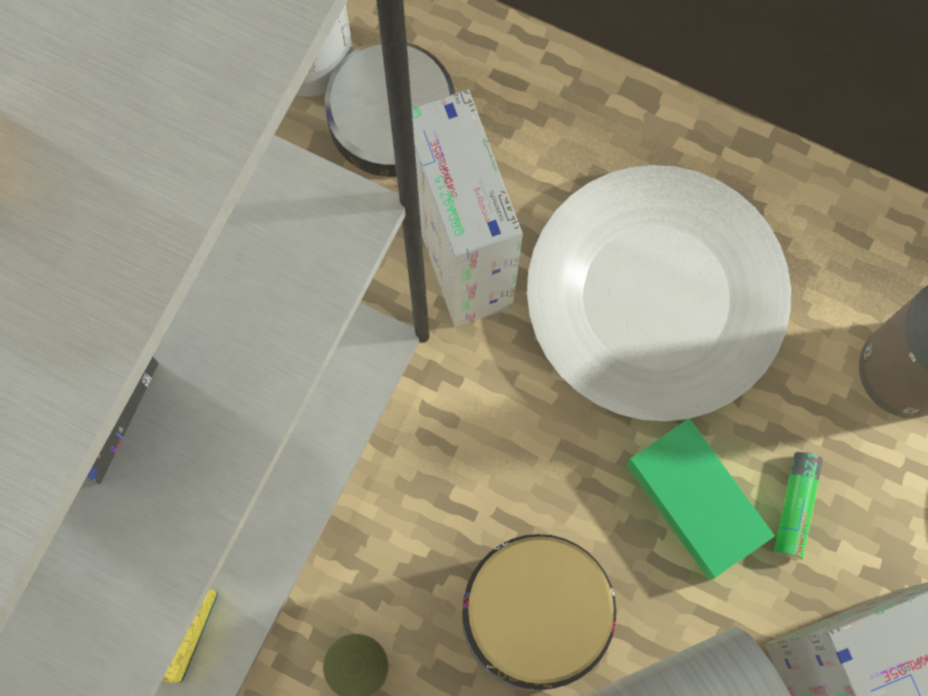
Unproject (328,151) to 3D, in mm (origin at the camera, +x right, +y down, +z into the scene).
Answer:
(-90, -130, 1060)

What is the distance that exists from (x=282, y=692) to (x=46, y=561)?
0.999 feet

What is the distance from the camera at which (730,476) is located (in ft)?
3.241

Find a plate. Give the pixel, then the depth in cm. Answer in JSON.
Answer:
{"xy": [659, 293], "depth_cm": 103.6}

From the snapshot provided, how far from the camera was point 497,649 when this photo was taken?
87.9 cm

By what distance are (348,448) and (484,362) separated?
10.4 cm

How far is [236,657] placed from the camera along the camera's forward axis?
3.207ft

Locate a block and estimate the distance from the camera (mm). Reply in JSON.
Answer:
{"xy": [700, 499], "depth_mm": 985}

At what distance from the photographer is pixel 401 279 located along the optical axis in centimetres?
104.1

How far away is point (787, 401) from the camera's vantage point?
102.5 cm

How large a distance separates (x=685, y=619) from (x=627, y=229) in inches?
9.95

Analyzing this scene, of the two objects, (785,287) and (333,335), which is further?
(785,287)

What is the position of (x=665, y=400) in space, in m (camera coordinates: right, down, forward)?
(0.127, 0.033, 1.010)

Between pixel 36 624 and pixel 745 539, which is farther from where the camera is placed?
pixel 745 539

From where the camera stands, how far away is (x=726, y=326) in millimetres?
1031

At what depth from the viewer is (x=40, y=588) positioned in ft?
2.333

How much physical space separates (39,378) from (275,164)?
0.321 metres

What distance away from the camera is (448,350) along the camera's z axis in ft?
3.384

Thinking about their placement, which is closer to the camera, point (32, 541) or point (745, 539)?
point (32, 541)
